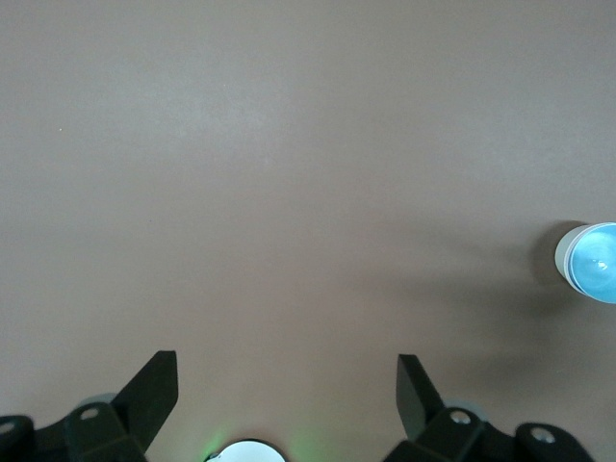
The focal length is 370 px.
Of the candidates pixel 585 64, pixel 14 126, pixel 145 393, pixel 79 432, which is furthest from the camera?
pixel 14 126

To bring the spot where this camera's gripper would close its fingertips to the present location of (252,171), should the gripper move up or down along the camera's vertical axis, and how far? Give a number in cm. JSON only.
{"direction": "up", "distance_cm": 16.7}

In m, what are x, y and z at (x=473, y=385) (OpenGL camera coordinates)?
(0.288, -0.267, -0.659)

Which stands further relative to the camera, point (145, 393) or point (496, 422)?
point (496, 422)

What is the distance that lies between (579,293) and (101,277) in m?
0.826

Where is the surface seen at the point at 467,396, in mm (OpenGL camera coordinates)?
(280, -288, -663)

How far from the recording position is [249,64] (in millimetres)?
589

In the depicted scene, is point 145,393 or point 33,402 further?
point 33,402

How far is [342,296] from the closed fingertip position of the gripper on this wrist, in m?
0.487

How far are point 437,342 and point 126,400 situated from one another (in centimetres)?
61.7

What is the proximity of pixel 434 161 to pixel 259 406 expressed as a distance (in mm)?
534

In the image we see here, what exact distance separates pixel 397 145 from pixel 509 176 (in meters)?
0.190

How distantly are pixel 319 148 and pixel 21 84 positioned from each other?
1.643ft

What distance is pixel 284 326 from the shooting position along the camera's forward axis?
0.658 m

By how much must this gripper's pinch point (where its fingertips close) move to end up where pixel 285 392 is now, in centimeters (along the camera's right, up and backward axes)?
(-3.6, -22.5, -51.5)

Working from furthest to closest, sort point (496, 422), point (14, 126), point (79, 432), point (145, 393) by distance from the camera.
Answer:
point (496, 422) → point (14, 126) → point (145, 393) → point (79, 432)

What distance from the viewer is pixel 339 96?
59.1 centimetres

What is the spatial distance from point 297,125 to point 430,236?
284mm

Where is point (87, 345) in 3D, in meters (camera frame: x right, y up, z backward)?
(-0.412, -0.202, -0.681)

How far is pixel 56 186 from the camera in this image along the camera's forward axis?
63.4 centimetres

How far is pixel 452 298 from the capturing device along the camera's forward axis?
2.087 ft

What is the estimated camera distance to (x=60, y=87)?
23.91 inches

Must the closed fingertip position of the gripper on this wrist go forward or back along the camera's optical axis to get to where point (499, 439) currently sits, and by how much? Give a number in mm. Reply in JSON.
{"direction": "back", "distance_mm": 60}

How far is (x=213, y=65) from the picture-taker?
0.592m

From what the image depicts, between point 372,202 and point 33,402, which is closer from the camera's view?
point 372,202

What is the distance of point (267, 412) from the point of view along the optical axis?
2.256 feet

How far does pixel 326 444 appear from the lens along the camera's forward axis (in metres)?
0.693
